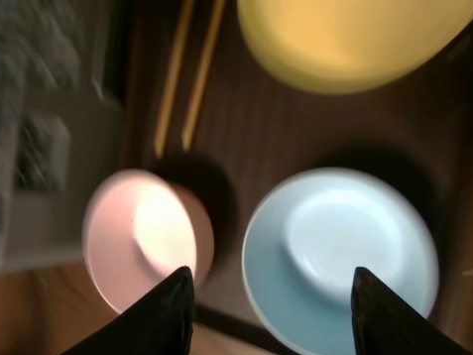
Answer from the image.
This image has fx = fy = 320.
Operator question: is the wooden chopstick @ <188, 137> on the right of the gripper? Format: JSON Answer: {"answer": false}
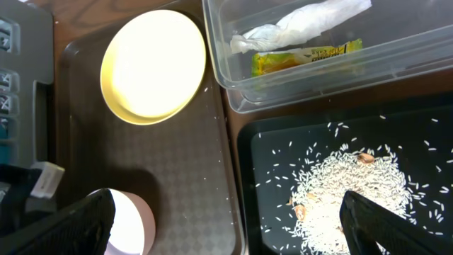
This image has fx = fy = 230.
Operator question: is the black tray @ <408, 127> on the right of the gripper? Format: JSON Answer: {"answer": true}
